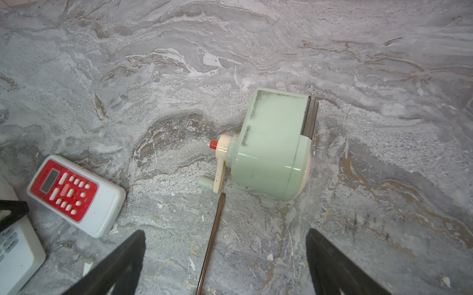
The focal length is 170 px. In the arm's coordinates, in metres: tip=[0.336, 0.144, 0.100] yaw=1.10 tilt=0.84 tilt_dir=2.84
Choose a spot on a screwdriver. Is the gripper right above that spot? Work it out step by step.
Screwdriver: pixel (211, 243)
Going straight down, the gripper lands at: (238, 225)
Offset right in the picture ~ -0.027 m
Offset up in the picture ~ -0.015 m
Picture right, in the arm's axes = (cos(yaw), sin(yaw)) = (cos(1.10), sin(1.10)) = (0.454, 0.891)
Picture up, in the arm's axes = (-sin(yaw), cos(yaw)) = (-0.891, 0.454)
Move = offset right * picture right + offset up * picture up = -0.027 * (0.454, 0.891) + (-0.015) * (-0.891, 0.454) = (0.001, -0.031) m
Target = tip + move = (0.336, 0.144) + (0.001, -0.031) = (0.337, 0.113) m
Length of the move = sqrt(0.001**2 + (-0.031)**2) = 0.031 m
Lined up (within 0.02 m)? 0.031 >= 0.02, so no
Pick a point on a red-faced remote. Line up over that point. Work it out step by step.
Red-faced remote: pixel (74, 194)
Going straight down, the gripper lands at: (238, 225)
Offset right in the picture ~ -0.196 m
Offset up in the picture ~ 0.033 m
Picture right, in the arm's axes = (cos(yaw), sin(yaw)) = (cos(1.10), sin(1.10)) = (0.454, 0.891)
Picture up, in the arm's axes = (-sin(yaw), cos(yaw)) = (-0.891, 0.454)
Move = offset right * picture right + offset up * picture up = -0.196 * (0.454, 0.891) + 0.033 * (-0.891, 0.454) = (-0.118, -0.160) m
Target = tip + move = (0.336, 0.144) + (-0.118, -0.160) = (0.218, -0.016) m
Length of the move = sqrt((-0.118)**2 + (-0.160)**2) = 0.199 m
Lined up to begin with (within 0.02 m)? 0.199 >= 0.02, so no
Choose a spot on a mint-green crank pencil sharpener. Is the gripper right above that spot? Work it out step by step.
Mint-green crank pencil sharpener: pixel (271, 153)
Going straight down, the gripper lands at: (238, 225)
Offset right in the picture ~ 0.035 m
Offset up in the picture ~ 0.055 m
Picture right, in the arm's axes = (cos(yaw), sin(yaw)) = (cos(1.10), sin(1.10)) = (0.454, 0.891)
Picture up, in the arm's axes = (-sin(yaw), cos(yaw)) = (-0.891, 0.454)
Move = offset right * picture right + offset up * picture up = 0.035 * (0.454, 0.891) + 0.055 * (-0.891, 0.454) = (-0.033, 0.056) m
Target = tip + move = (0.336, 0.144) + (-0.033, 0.056) = (0.303, 0.200) m
Length of the move = sqrt((-0.033)**2 + 0.056**2) = 0.065 m
Lined up (within 0.02 m)? 0.065 >= 0.02, so no
